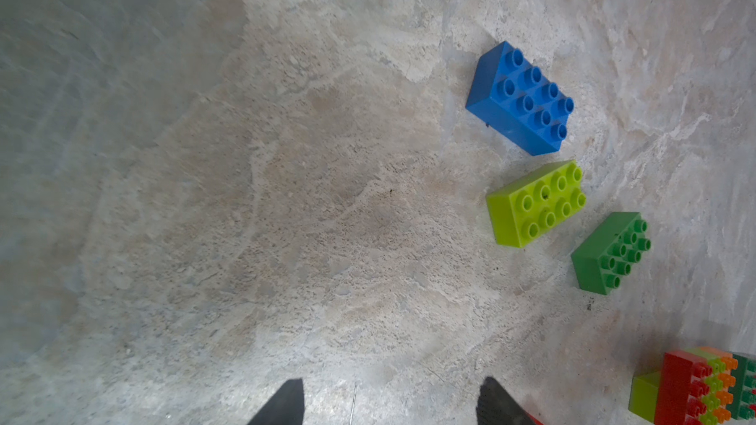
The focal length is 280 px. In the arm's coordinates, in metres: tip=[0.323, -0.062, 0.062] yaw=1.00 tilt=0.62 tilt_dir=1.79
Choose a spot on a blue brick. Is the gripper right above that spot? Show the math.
Blue brick: at (521, 104)
Where the gripper would land: (346, 332)
Gap right in the picture ≈ 0.090 m
Gap up in the picture ≈ 0.110 m
Picture right, in the arm's axes = (cos(yaw), sin(yaw)) = (cos(1.00), sin(1.00)) = (0.540, 0.841)
Picture up, in the arm's axes = (-sin(yaw), cos(yaw)) = (-0.841, 0.540)
Move = gap right · picture right + gap up · picture up = 0.090 · (0.540, 0.841) + 0.110 · (-0.841, 0.540) = (-0.044, 0.135) m
Goal = tip + move = (0.323, -0.062) + (-0.044, 0.135) = (0.279, 0.073) m
Distance to move = √((-0.044)² + 0.135²) = 0.142 m
Lined up (within 0.02 m)? 0.142 ≥ 0.02, so no
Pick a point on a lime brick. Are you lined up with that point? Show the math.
Lime brick: at (535, 202)
Where the gripper would land: (346, 332)
Gap right in the picture ≈ 0.108 m
Gap up in the picture ≈ 0.061 m
Picture right, in the arm's axes = (cos(yaw), sin(yaw)) = (cos(1.00), sin(1.00)) = (0.540, 0.841)
Picture up, in the arm's axes = (-sin(yaw), cos(yaw)) = (-0.841, 0.540)
Move = gap right · picture right + gap up · picture up = 0.108 · (0.540, 0.841) + 0.061 · (-0.841, 0.540) = (0.007, 0.124) m
Goal = tip + move = (0.323, -0.062) + (0.007, 0.124) = (0.330, 0.062) m
Distance to move = √(0.007² + 0.124²) = 0.124 m
Lined up (within 0.02 m)? 0.124 ≥ 0.02, so no
